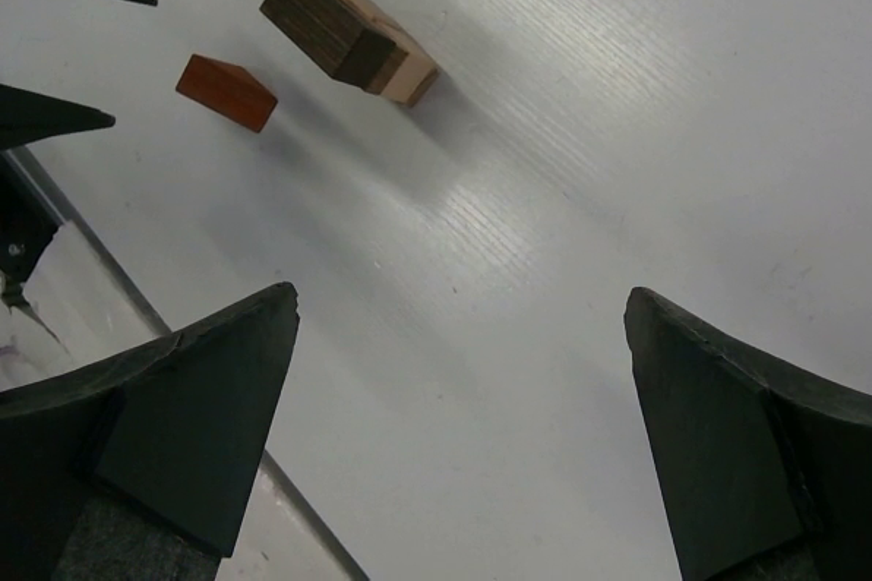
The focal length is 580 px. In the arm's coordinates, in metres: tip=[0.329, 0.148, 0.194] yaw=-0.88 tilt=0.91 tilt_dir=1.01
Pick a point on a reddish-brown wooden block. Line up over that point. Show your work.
Reddish-brown wooden block: pixel (215, 84)
Where the gripper would land: (599, 251)
Gap right in the picture ≈ -0.247 m
Gap up in the picture ≈ 0.107 m
Picture right, in the arm's axes = (cos(yaw), sin(yaw)) = (cos(-0.88), sin(-0.88)) = (0.637, -0.771)
Picture up, in the arm's axes = (-sin(yaw), cos(yaw)) = (0.771, 0.637)
Move = gap right × picture right + gap up × picture up = -0.247 × (0.637, -0.771) + 0.107 × (0.771, 0.637) = (-0.075, 0.259) m
Goal = tip + move = (0.329, 0.148) + (-0.075, 0.259) = (0.254, 0.407) m
Distance to move = √((-0.075)² + 0.259²) = 0.270 m
Lined up before the move (within 0.02 m)? 0.270 ≥ 0.02, so no
